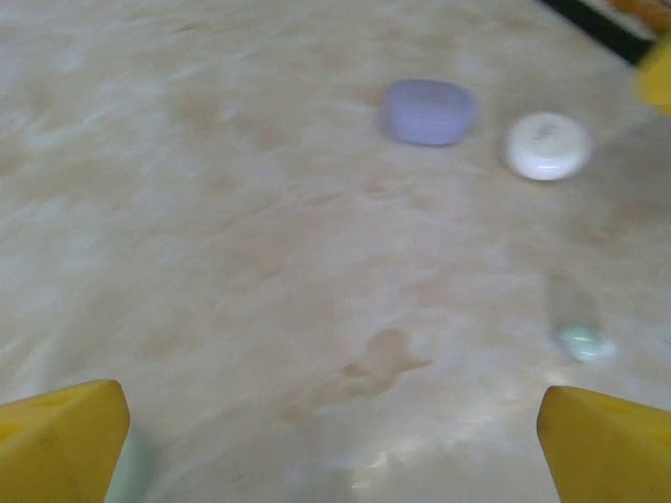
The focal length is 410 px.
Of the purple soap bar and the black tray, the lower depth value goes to the purple soap bar.
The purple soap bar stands three centimetres high.
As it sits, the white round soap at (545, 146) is two centimetres tall.
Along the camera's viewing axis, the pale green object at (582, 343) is twenty-one centimetres out.
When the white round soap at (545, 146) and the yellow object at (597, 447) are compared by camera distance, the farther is the white round soap.
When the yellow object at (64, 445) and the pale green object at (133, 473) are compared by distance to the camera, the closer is the yellow object.
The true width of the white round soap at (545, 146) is five centimetres.
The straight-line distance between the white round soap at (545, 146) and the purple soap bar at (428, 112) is eight centimetres.
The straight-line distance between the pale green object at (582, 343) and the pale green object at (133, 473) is twenty-two centimetres.
